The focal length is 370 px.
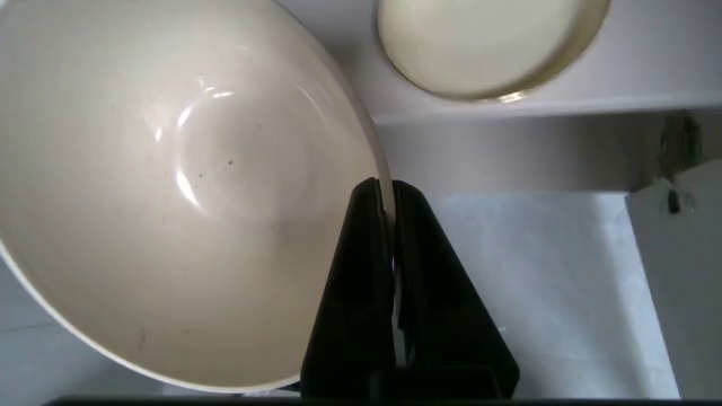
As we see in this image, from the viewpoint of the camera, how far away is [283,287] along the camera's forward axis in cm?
16.7

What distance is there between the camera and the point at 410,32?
0.925 ft

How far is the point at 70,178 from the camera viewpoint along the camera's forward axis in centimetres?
15.1

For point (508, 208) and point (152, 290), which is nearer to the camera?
point (152, 290)

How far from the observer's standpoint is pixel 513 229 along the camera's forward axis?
2.021ft

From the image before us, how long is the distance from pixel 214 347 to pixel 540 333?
0.567 metres

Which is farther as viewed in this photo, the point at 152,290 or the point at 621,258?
the point at 621,258

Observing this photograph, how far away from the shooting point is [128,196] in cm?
16.8

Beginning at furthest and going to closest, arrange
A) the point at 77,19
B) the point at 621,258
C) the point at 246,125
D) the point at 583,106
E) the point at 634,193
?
the point at 621,258, the point at 634,193, the point at 583,106, the point at 246,125, the point at 77,19

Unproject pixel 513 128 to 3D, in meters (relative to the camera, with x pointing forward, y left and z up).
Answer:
(0.508, -0.212, 0.101)

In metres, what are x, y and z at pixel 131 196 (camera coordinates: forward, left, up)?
(0.168, 0.105, 0.002)

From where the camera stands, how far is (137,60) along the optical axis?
0.149m

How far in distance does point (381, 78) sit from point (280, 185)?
149mm

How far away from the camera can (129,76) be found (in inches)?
5.97

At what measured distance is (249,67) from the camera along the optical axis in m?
0.152

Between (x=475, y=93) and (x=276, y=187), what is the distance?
16.2cm

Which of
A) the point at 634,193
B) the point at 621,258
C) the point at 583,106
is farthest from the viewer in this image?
the point at 621,258

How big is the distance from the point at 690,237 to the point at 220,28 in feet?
1.292

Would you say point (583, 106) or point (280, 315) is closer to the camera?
point (280, 315)

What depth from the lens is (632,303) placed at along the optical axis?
547 mm

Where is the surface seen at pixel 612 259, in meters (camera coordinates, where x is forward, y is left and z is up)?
(0.564, -0.388, -0.092)

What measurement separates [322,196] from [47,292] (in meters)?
0.113

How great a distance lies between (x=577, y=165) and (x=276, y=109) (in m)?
0.451
